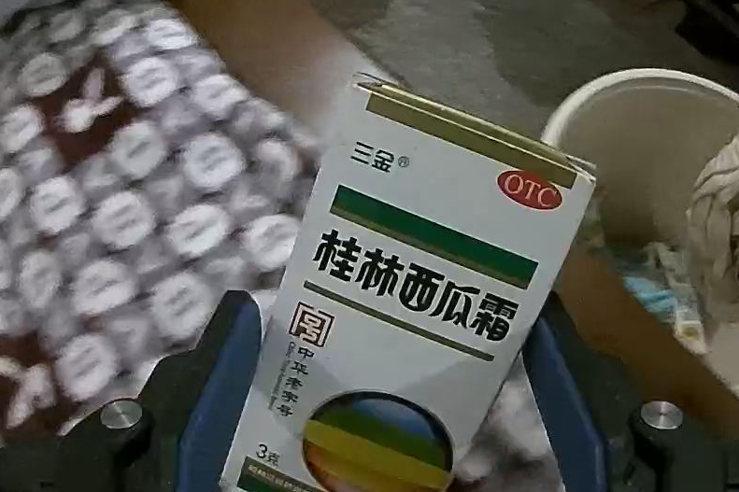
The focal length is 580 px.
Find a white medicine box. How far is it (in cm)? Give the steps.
Location: (412, 322)
Endpoints: (282, 277), (514, 369)
Apparent size = √((514 − 282)² + (369 − 277)²) = 250 px
Actual size ≈ 4.8 cm
Distance = focal length × actual size ÷ apparent size = 580 × 4.8 ÷ 250 = 11.1 cm
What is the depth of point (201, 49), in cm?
28.9
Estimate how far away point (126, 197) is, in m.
0.242
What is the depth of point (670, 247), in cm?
53.8
